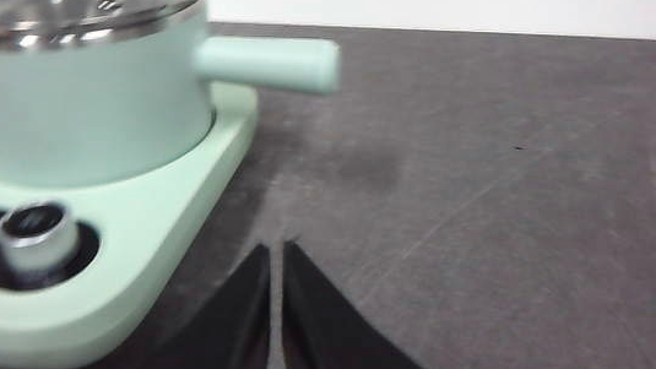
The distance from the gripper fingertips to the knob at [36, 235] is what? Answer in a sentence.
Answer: The gap from the gripper tips to the knob at [36, 235] is around 0.158 m.
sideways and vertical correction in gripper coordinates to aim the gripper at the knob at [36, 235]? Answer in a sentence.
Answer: The sideways and vertical offset from the gripper's axis to the knob at [36, 235] is 0.104 m to the left and 0.058 m down.
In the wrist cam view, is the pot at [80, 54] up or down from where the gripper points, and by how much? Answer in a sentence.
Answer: The up/down move of the end effector in its own frame that lines it up with the pot is 0.008 m up.
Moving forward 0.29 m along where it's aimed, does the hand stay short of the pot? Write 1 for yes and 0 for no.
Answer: 0
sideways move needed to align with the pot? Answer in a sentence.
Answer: With respect to the gripper tips, the lateral displacement of the pot is 0.096 m to the left.
